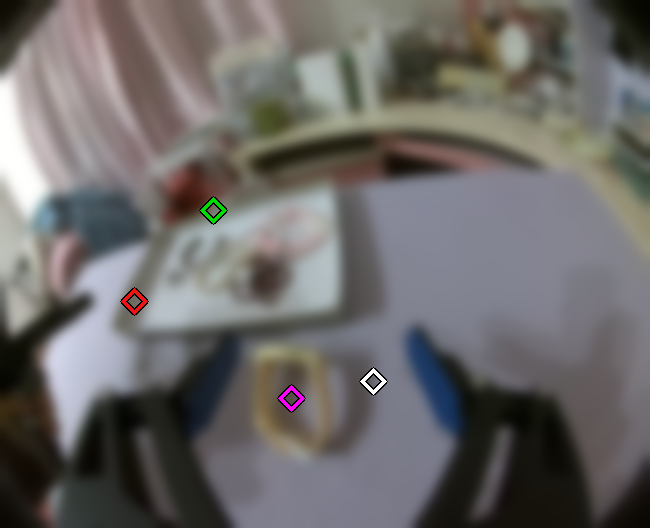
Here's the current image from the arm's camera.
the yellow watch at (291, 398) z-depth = 166 millimeters
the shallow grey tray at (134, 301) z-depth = 275 millimeters
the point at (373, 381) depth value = 160 millimeters
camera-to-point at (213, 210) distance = 332 millimeters
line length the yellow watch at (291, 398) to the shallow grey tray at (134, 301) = 269 millimeters
